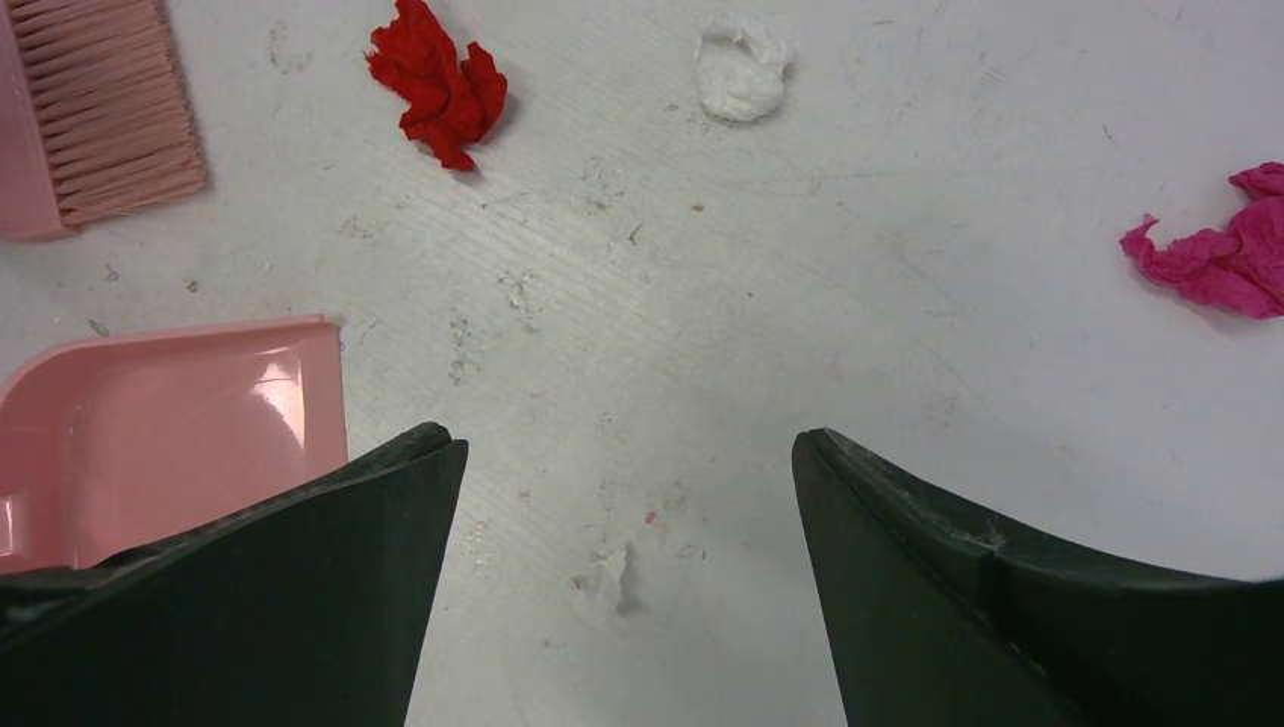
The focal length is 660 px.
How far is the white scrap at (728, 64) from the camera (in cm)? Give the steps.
Actual span ≈ 3.8 cm
Endpoints: (696, 58), (782, 76)
Span in pixels = √((782 - 696)² + (76 - 58)²) = 88 px
Distance = focal length × actual span / span in pixels = 660 × 3.8 / 88 = 28.5 cm
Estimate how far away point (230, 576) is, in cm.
6.8
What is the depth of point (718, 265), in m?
0.28
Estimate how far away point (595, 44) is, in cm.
28.6
